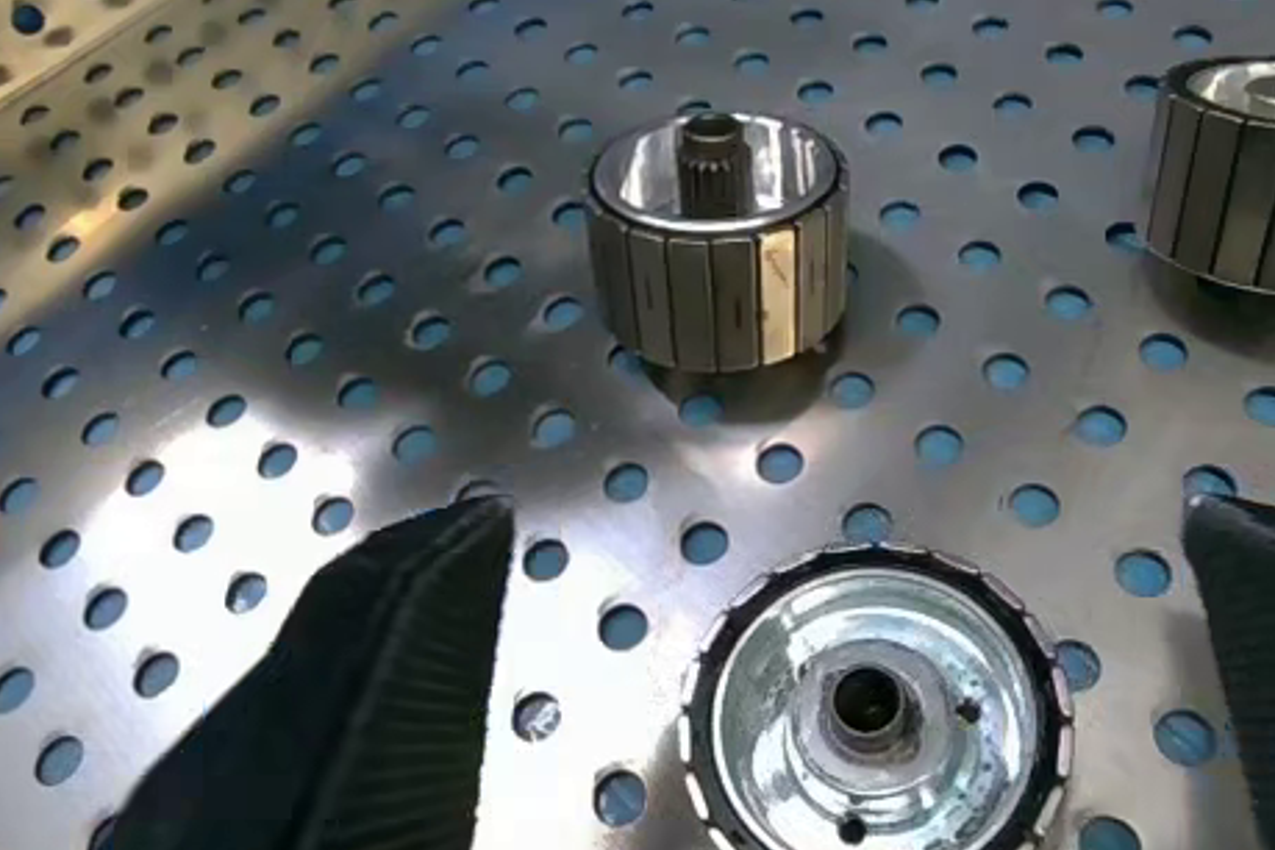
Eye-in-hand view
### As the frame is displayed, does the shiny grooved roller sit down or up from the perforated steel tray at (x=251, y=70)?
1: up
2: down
2: down

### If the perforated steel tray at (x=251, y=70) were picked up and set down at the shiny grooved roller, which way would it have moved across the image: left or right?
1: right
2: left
1: right

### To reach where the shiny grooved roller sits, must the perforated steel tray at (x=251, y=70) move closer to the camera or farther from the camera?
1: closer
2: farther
1: closer

